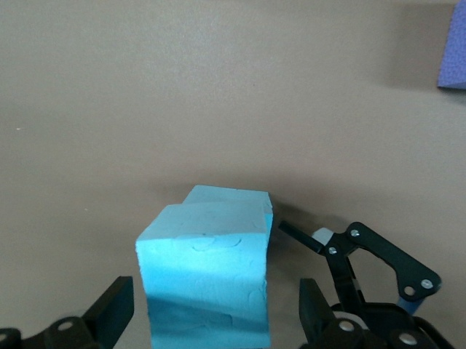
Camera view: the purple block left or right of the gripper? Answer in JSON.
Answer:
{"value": "right"}
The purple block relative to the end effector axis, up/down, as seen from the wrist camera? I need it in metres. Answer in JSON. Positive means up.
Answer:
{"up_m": 0.131}
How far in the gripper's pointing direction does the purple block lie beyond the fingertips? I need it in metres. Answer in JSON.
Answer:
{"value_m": 0.051}
